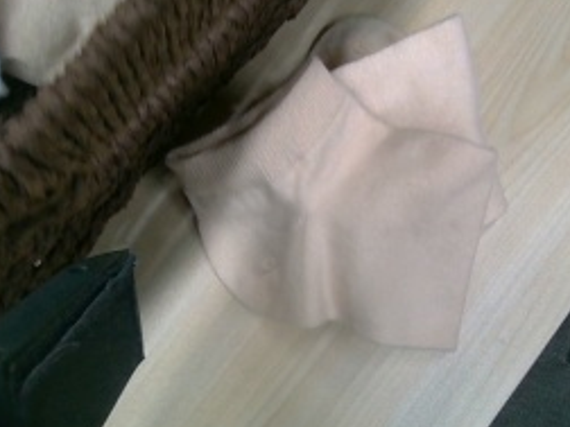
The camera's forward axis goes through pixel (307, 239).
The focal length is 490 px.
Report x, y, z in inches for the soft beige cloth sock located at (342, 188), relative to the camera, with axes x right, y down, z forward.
(0.5, -0.7, 6.6)
